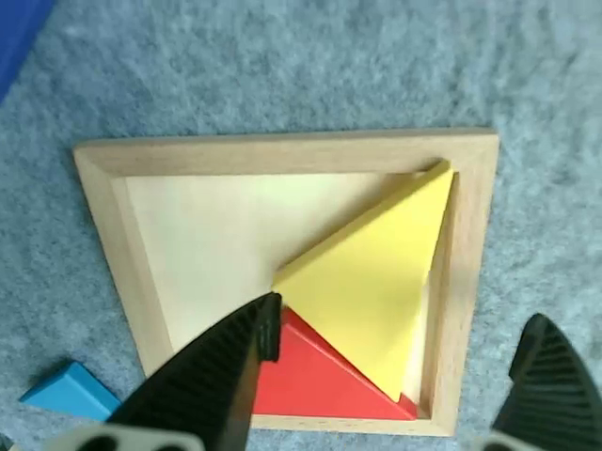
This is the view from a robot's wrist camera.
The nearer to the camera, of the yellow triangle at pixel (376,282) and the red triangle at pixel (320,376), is the yellow triangle.
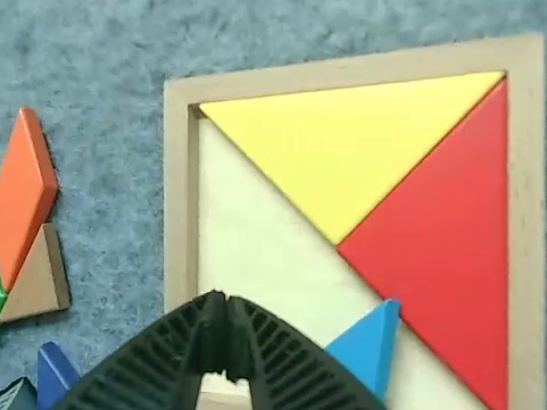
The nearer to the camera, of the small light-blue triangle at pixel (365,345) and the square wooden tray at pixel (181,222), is the small light-blue triangle.
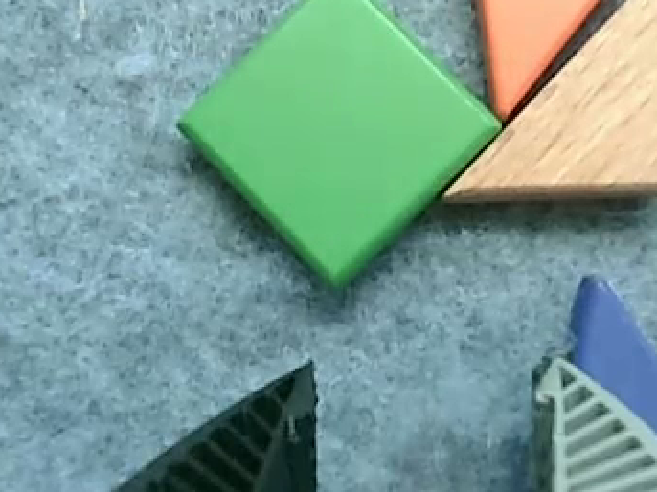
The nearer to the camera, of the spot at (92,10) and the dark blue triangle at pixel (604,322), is the dark blue triangle at pixel (604,322).
